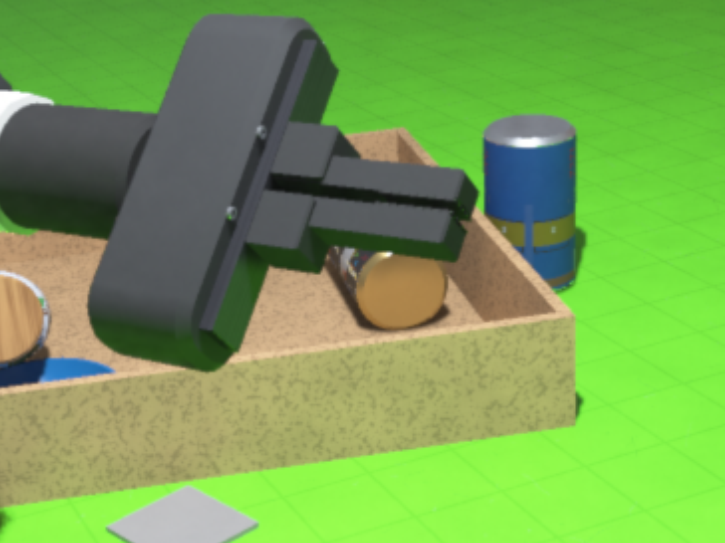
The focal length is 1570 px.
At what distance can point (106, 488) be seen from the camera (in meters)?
0.932

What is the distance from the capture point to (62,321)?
3.812 feet

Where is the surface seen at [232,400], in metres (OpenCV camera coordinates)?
(-0.077, 0.077, 0.929)

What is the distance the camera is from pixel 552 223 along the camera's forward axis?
3.775ft

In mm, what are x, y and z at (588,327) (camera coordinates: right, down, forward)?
(157, 39, 1122)

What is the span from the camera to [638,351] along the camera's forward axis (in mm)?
1084

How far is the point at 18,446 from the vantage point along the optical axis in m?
0.908

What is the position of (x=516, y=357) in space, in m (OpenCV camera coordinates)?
(0.092, 0.052, 0.963)

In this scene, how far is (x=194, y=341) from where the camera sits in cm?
56.9

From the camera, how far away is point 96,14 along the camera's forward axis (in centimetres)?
210.4

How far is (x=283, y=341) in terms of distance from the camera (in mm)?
1114

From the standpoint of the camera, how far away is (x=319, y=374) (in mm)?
936
